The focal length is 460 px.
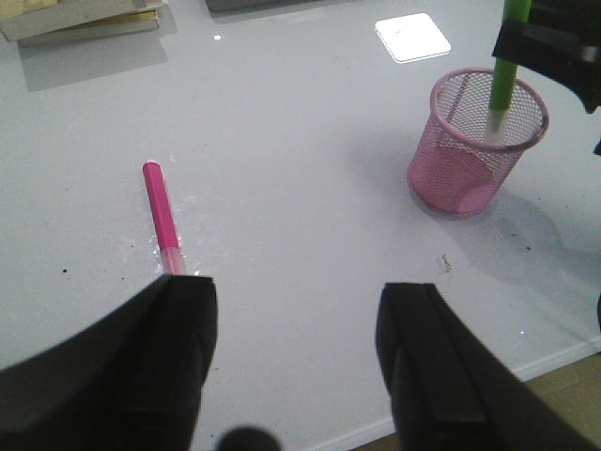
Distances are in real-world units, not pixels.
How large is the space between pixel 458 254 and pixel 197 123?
27.8 cm

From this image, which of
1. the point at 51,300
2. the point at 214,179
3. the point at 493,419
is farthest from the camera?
the point at 214,179

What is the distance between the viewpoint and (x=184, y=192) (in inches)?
16.49

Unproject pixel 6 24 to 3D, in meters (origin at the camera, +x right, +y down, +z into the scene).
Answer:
(-0.292, -0.177, 0.457)

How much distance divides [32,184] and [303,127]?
257 mm

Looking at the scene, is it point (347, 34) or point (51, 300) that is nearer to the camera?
point (51, 300)

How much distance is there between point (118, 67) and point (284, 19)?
7.95 inches

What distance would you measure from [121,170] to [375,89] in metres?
0.273

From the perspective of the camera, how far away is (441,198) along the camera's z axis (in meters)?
0.396

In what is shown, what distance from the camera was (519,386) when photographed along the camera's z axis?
3.10 inches

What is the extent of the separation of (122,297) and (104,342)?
0.302 meters

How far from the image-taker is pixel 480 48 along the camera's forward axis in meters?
0.543

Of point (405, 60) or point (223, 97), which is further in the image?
point (405, 60)

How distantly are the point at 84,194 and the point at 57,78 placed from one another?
6.46 inches

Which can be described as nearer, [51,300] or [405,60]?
[51,300]

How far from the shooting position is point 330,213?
0.411m

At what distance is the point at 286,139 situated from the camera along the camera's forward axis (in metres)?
0.458

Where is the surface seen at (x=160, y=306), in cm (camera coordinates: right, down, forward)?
(-3.1, 2.2, 10.0)

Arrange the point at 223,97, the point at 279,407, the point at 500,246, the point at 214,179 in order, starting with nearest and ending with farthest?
the point at 279,407 < the point at 500,246 < the point at 214,179 < the point at 223,97

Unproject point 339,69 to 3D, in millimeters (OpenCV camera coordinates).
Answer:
(43, -151, 516)

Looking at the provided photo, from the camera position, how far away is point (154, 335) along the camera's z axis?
0.299ft

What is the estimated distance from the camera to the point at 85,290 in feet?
1.195

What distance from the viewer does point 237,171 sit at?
0.434 metres
